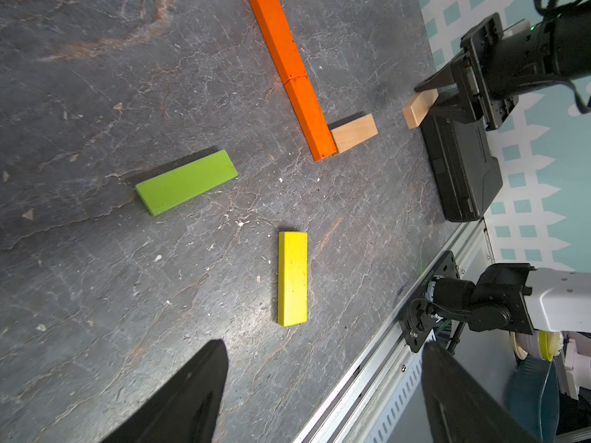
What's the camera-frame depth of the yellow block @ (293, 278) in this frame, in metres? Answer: 0.26 metres
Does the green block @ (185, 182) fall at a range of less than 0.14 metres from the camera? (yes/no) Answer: No
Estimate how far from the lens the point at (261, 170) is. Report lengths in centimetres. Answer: 26 centimetres
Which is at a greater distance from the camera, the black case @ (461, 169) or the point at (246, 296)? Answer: The black case @ (461, 169)
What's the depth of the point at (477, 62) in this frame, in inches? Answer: 9 inches
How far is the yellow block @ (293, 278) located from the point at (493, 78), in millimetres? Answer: 292 millimetres
